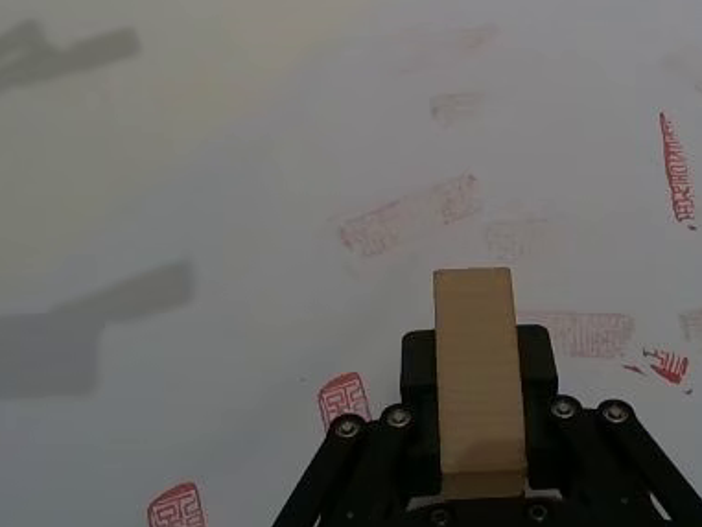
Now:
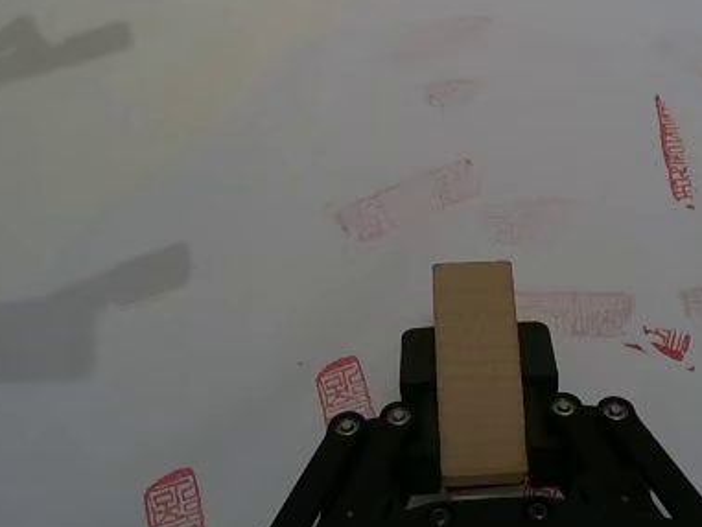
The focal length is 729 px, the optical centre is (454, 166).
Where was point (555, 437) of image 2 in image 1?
on the gripper
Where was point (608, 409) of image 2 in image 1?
on the gripper
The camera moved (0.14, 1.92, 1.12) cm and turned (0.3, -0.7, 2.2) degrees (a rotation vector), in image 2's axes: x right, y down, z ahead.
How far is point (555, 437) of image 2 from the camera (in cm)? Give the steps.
In image 1: it moves with the camera, so can't triangulate
Estimated depth ≈ 14.9 cm
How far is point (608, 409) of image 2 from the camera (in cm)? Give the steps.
In image 1: it moves with the camera, so can't triangulate
Estimated depth ≈ 15.1 cm
